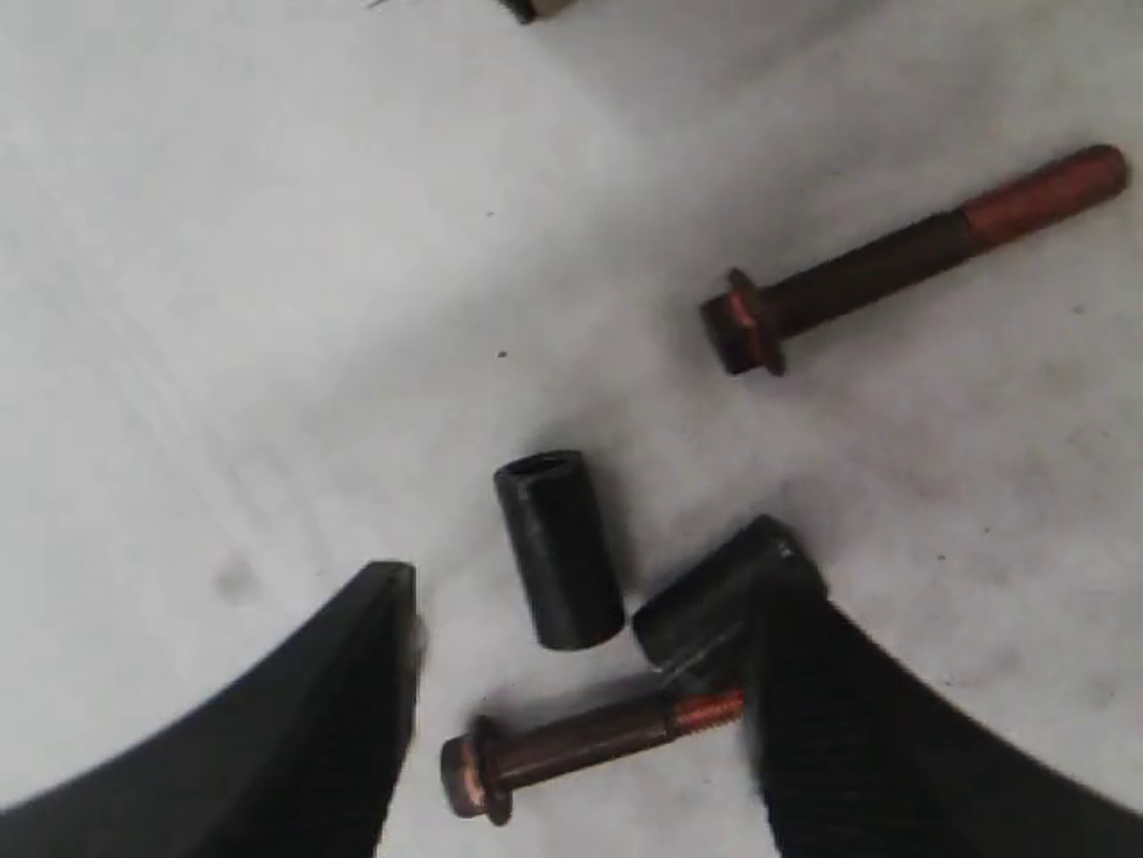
Query: If your eyes travel down the frame, which of the upright-lying sleeve at (x=558, y=549) or the bolt at (x=581, y=740) is the final one they meet?
Result: the bolt
Query: Trimming the image from the bottom edge upward, which of the upright-lying sleeve at (x=558, y=549) or the bolt at (x=581, y=740) stays visible longer?
Result: the upright-lying sleeve
